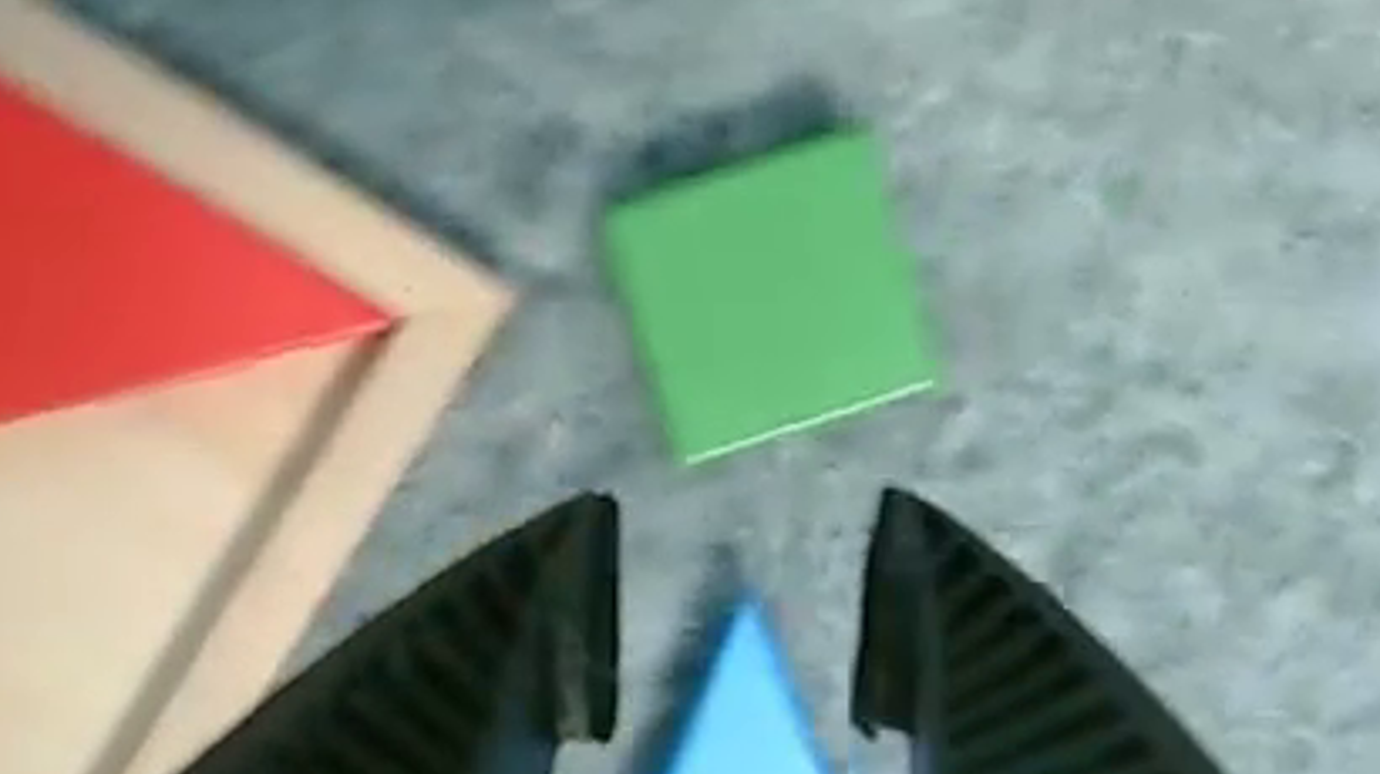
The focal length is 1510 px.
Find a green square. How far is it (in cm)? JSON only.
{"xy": [772, 291], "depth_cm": 19.2}
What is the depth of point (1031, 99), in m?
0.203
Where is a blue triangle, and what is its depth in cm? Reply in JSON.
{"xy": [718, 772], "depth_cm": 19.5}
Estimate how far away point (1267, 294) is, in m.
0.208
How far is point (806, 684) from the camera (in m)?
0.205
